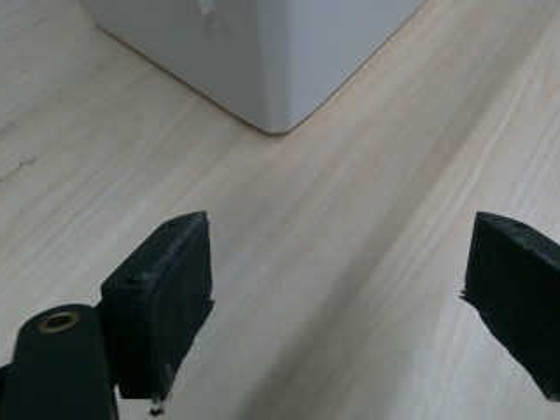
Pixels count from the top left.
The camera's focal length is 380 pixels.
What is the distance between the camera and the spot at pixel column 445, row 289? Roughly is fine.
Answer:
It's about 16 cm away.
How far into the scene is the spot at pixel column 112, row 298, counting from the camera? Roughly is fine.
Answer:
Looks like 7 cm.
Nearer to camera: the spot at pixel column 342, row 245, or the spot at pixel column 251, row 378?
Answer:
The spot at pixel column 251, row 378.
i need the depth for the spot at pixel column 518, row 149
Roughly is fine.
Answer:
Around 19 cm.
I'd like the distance from the camera to the spot at pixel column 261, row 247. Roughly is fine.
Answer:
Around 17 cm.
Please report the distance between the lens and the spot at pixel column 270, row 41. Roughly is fine.
Answer:
Depth: 14 cm.
